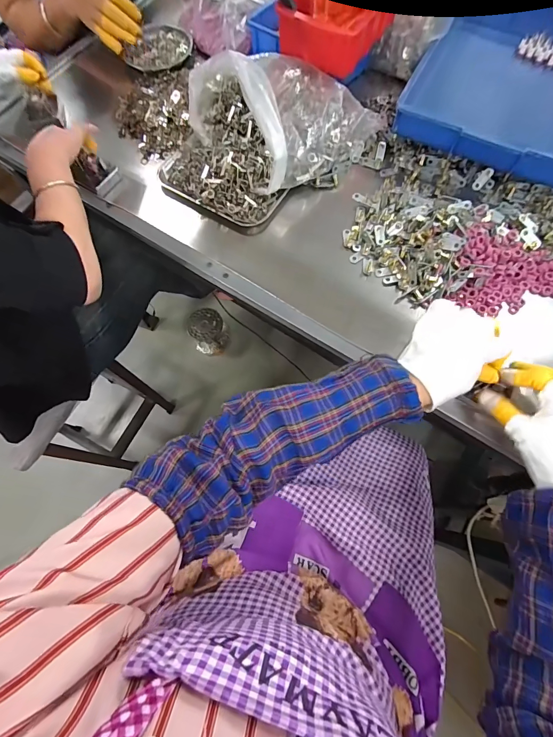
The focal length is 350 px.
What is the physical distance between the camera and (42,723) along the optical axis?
145 mm

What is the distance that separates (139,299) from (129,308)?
1.67 inches

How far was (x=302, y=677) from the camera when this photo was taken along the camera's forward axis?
21.7 cm

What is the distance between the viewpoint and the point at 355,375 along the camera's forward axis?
0.342 m

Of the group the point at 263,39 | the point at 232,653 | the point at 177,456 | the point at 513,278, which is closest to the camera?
the point at 232,653

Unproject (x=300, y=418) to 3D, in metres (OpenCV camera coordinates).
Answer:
(0.021, 0.045, 0.316)

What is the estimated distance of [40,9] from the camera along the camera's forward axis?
71.2 cm

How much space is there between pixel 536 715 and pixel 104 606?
13.47 inches

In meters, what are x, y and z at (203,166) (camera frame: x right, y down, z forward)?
(-0.115, -0.317, 0.549)

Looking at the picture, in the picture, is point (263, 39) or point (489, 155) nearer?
point (489, 155)

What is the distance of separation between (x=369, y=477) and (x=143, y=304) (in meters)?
0.586

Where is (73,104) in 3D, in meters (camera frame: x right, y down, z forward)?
(-0.434, -0.566, 0.749)

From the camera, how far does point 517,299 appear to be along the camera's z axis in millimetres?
464

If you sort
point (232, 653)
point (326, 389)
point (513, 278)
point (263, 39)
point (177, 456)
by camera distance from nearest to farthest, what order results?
point (232, 653), point (177, 456), point (326, 389), point (513, 278), point (263, 39)

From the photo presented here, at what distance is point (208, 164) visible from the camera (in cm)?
54.7

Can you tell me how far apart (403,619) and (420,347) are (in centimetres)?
34.2

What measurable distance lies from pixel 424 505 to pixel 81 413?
1130mm

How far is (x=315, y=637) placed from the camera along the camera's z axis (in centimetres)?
28.1

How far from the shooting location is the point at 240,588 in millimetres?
368

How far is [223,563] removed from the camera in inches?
17.09

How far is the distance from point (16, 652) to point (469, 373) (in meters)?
0.384

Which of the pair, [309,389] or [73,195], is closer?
[309,389]
